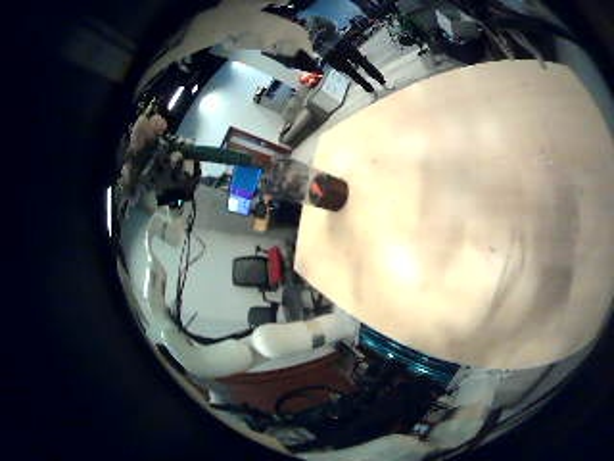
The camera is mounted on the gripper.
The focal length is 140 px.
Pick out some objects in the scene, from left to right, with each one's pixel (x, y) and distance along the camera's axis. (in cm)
1. computer monitor: [244, 181]; 136.2 cm
2. red chair: [263, 269]; 163.5 cm
3. clear plastic bottle: [288, 179]; 34.1 cm

